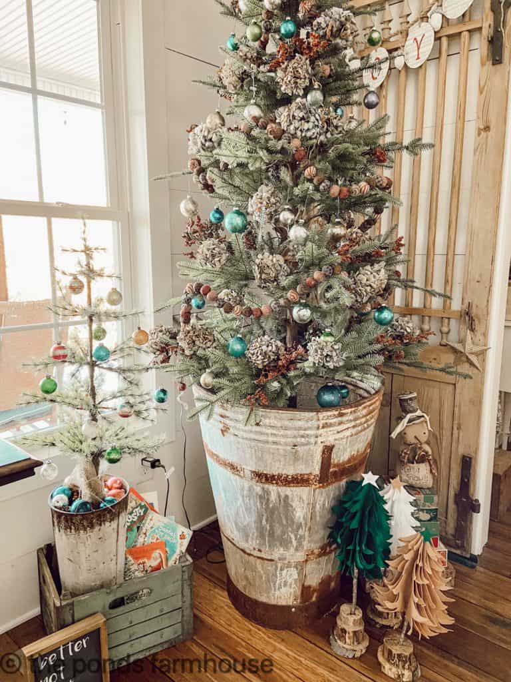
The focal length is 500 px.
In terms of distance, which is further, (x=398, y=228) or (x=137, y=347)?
(x=398, y=228)

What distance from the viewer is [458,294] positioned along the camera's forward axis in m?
2.14

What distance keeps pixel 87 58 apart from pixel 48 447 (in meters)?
1.43

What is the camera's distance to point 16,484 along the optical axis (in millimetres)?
1679

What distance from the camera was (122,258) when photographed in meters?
2.05

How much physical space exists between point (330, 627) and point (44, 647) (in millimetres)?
921

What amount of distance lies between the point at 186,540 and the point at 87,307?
2.78 feet

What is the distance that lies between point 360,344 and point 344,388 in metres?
0.17

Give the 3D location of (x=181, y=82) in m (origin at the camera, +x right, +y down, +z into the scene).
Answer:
(-0.31, -1.07, 2.07)

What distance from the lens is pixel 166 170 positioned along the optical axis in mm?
2035

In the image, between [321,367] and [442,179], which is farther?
[442,179]

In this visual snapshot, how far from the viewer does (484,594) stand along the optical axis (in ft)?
6.25

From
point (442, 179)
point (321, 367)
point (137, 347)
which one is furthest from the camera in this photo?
point (442, 179)

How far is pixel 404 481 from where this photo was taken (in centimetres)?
204

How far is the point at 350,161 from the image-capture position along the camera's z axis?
158 centimetres

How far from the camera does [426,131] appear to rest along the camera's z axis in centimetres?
218

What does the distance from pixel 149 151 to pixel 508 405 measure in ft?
7.93

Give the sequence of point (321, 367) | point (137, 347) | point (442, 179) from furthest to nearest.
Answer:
point (442, 179), point (137, 347), point (321, 367)

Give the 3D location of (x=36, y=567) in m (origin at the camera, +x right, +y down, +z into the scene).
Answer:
(-0.77, 0.79, 1.75)

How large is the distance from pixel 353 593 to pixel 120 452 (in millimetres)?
862

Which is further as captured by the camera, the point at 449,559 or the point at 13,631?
the point at 449,559

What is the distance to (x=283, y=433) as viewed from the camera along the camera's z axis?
58.7 inches

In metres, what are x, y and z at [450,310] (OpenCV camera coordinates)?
(0.83, -0.13, 2.14)
